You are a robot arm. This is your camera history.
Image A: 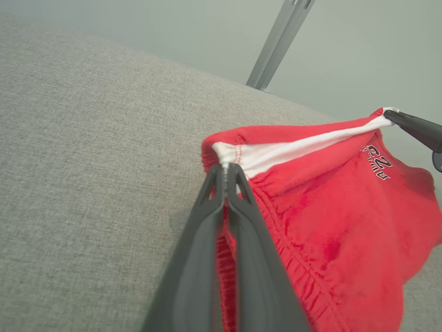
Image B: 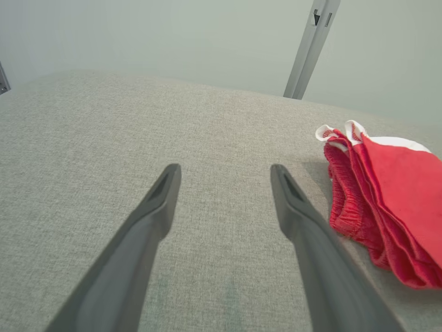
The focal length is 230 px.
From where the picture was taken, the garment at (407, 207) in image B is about 17cm away.
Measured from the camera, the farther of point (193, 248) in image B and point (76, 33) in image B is point (76, 33) in image B.
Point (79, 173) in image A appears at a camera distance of 14cm.
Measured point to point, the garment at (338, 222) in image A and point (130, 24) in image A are 61cm apart.
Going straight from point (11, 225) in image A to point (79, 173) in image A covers 4cm.
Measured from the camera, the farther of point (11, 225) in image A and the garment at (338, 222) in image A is the garment at (338, 222) in image A.
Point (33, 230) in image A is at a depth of 12cm.
